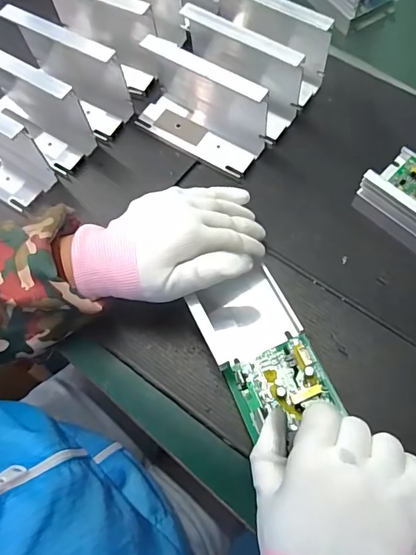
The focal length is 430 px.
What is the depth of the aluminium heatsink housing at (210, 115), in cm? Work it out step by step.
Opposite edges: (141, 46), (267, 107)
True size ~ 13.5 cm
Apparent size = sqrt((267 - 141)**2 + (107 - 46)**2) = 140 px
Distance from the camera = focal length * true size / apparent size = 430 * 13.5 / 140 = 41.5 cm
